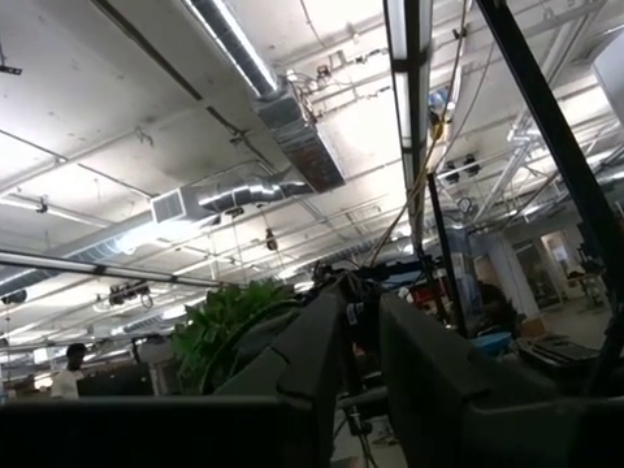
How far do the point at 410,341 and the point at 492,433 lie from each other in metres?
0.03

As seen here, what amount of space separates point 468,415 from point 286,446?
30mm

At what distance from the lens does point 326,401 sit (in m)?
0.07

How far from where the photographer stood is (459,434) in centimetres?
5.8

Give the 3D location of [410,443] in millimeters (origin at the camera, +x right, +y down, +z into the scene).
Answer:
(19, 40, 79)

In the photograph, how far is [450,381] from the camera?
0.204ft

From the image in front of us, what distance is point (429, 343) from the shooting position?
7.4 centimetres

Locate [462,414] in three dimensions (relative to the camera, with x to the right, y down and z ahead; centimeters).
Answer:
(2.1, 2.5, 5.7)

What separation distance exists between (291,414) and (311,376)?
0.03 m

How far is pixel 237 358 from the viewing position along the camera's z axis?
61.3 cm

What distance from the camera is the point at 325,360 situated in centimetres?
7.0

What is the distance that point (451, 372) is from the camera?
0.210 feet

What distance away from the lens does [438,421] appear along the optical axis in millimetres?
66

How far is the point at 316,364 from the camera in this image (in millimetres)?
67

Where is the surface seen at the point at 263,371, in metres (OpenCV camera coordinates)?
(-0.008, 0.021, 0.065)
